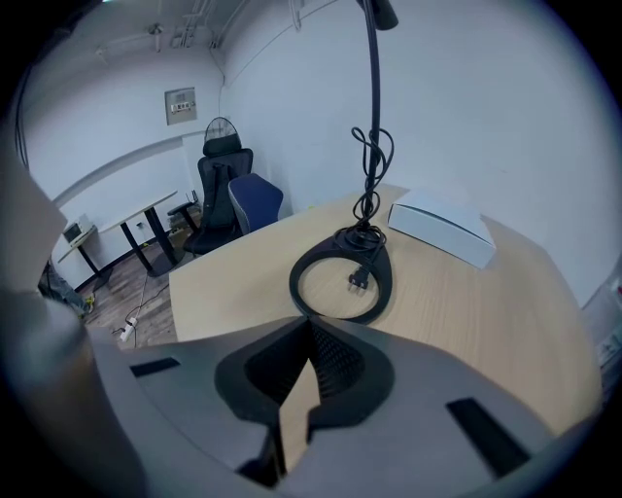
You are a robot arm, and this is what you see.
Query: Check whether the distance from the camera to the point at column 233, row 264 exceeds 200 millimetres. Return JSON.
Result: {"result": true}
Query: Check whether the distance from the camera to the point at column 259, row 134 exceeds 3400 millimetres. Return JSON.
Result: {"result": false}
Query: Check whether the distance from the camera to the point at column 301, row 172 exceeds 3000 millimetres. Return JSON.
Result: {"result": false}
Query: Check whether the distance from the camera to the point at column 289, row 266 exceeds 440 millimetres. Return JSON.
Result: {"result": false}
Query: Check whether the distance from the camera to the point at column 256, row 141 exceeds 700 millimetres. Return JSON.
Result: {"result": true}
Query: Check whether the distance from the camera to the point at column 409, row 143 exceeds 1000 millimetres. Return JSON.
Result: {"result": false}
